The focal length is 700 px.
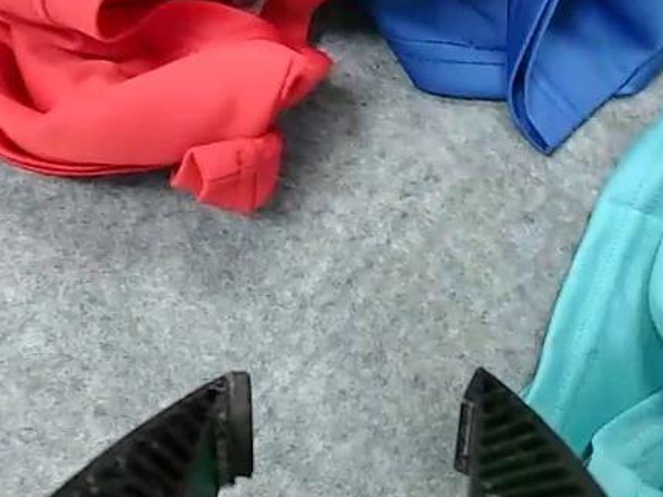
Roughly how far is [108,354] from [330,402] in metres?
0.074

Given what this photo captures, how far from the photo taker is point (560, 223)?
251 millimetres

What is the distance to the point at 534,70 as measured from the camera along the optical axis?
250 millimetres

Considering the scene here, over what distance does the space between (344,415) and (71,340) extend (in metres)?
0.093

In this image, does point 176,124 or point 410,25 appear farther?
point 410,25

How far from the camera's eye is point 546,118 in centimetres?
25.1

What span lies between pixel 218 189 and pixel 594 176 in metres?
0.138

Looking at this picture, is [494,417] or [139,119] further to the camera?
[139,119]

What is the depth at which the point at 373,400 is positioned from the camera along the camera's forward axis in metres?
0.236

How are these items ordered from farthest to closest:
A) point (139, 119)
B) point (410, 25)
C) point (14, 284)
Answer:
point (410, 25) → point (14, 284) → point (139, 119)

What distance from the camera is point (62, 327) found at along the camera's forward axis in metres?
0.218

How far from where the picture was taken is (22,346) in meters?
0.216

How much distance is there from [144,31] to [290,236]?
0.079 meters

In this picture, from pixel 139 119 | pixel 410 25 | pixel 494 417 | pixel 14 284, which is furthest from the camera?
pixel 410 25

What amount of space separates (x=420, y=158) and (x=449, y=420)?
9.0 centimetres

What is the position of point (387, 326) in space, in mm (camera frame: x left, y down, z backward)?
(-19, 26, -240)

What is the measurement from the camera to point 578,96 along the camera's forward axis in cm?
25.5

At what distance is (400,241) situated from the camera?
24.4cm

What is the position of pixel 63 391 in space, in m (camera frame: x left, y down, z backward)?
(0.085, 0.045, -0.215)

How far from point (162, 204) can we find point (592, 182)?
149 mm

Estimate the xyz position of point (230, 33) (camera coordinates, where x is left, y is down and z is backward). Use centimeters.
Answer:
(2.8, -6.0, -19.8)

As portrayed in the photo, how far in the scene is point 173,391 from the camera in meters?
0.221
